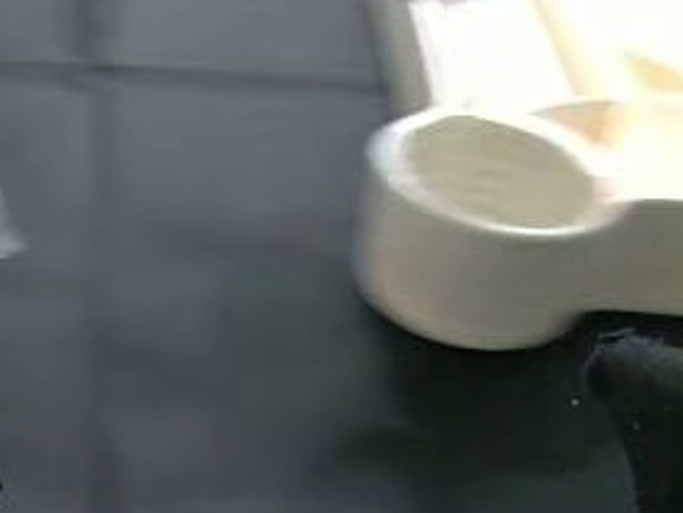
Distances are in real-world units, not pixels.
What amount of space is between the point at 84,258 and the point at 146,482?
73 millimetres

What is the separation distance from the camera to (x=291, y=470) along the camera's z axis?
7.79 inches

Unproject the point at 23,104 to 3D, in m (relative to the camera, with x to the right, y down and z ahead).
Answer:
(-0.098, -0.047, 0.298)

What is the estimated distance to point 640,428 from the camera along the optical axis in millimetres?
98

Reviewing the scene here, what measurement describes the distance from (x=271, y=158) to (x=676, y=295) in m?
0.12

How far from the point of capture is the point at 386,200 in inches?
9.01

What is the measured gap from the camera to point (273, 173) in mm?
286

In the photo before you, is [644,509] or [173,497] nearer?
[644,509]

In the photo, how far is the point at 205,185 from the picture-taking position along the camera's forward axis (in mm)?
276

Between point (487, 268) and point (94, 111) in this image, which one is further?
point (94, 111)

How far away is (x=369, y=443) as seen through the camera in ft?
0.68

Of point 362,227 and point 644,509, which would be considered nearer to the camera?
point 644,509

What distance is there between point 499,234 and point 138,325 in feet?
0.27

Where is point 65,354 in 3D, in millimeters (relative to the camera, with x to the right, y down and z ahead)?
(-61, 22, 214)

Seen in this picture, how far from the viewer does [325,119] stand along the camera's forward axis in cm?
31.7

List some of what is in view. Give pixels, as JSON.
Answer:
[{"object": "empty socket", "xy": [490, 219]}]

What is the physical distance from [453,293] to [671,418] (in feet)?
0.44

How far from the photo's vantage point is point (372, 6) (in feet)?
1.30
